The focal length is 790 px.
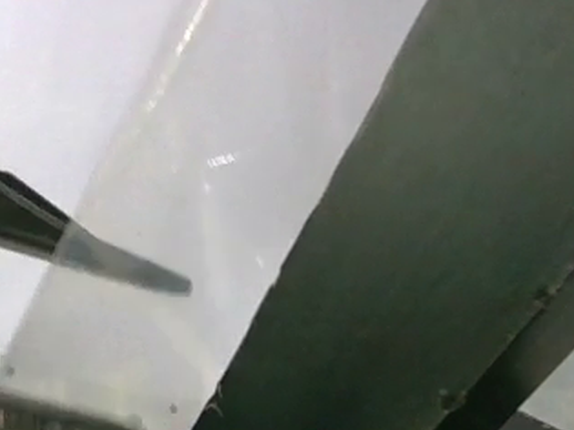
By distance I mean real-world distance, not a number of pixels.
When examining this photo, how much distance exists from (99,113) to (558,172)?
2.393ft

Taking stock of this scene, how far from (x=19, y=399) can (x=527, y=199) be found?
151 millimetres

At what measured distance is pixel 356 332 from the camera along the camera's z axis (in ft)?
0.283

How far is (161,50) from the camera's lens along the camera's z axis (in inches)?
29.36

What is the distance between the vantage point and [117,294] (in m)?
0.204

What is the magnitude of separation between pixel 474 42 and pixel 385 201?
0.058 ft

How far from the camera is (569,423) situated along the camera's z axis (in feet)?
1.491

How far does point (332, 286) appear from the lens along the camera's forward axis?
88mm

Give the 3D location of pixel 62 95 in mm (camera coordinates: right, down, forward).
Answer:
(-219, -116, 747)

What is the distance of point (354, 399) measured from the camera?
0.087 metres

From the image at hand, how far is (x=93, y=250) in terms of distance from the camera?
0.201 meters

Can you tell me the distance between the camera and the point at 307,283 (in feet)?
0.297

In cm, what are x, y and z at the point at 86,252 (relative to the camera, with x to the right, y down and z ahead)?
(-5.3, 1.0, 20.0)

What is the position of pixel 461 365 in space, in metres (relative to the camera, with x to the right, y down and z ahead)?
(0.016, 0.014, 0.078)

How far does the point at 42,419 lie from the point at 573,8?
0.163 meters

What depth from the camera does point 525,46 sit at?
2.78 inches
